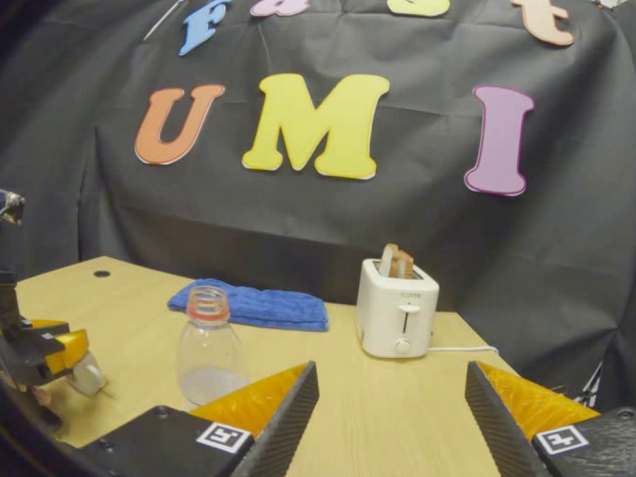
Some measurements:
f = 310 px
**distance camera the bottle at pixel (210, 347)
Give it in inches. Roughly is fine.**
8 in

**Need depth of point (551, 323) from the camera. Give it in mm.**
527 mm

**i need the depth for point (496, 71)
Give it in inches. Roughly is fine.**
21 in

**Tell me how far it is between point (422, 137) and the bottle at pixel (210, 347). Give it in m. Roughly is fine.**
0.65 m

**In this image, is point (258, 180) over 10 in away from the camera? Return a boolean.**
true

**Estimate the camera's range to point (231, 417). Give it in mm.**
92 mm

